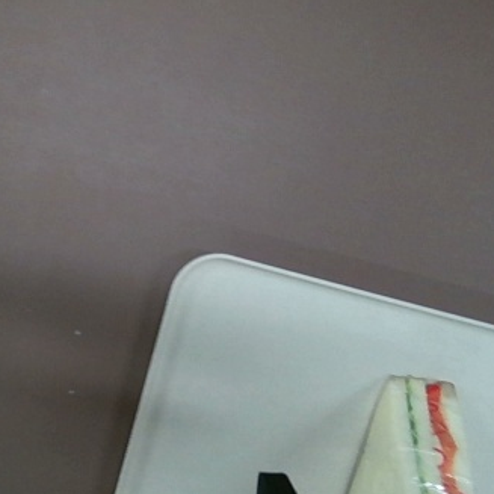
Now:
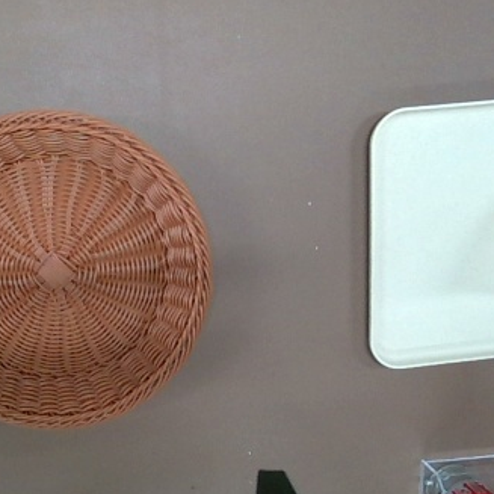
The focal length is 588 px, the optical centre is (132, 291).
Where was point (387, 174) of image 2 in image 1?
[188, 332]
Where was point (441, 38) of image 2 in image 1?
[307, 185]
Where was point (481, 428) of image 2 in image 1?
out of view
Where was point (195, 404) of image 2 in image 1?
out of view
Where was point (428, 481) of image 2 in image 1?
out of view
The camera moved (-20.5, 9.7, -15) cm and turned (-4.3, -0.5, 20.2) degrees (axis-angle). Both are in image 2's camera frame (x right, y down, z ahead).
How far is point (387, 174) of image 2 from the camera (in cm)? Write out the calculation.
Match in image 1: (188, 332)
Lens distortion: small
Without the rotation = (188, 332) rotated by (4.3, 0.5, -20.2) degrees = (196, 266)
Disparity in x = 196 - 387 = -191 px
Pixels from centre = 196 - 132 = 64 px
Depth = (focal length · move right - pixels from centre · move ahead) / disparity = (588 · (-20.5) - 64 · (-15)) / (-191) = (-12054 - (-960)) / (-191) = -11094 / (-191) = 58.1 cm
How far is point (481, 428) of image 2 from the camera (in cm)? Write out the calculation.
Match in image 1: out of view, so can't triangulate
Estimated depth ≈ 64.7 cm
